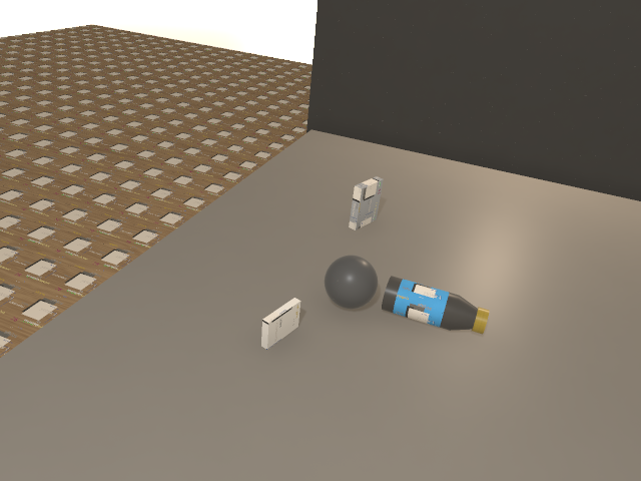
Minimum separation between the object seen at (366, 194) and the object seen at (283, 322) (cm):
25.4
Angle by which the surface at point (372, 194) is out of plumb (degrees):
0
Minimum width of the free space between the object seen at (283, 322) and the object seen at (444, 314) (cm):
10.5
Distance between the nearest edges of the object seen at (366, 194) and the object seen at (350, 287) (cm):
15.8
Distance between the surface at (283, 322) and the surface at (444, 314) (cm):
18.9
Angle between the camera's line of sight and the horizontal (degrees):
31
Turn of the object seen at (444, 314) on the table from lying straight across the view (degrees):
21
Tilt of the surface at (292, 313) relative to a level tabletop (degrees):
89
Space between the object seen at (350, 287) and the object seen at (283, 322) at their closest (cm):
4.8
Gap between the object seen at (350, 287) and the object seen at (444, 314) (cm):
1.1
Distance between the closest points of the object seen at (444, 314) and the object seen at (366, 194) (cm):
17.4
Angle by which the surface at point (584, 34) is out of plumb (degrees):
0
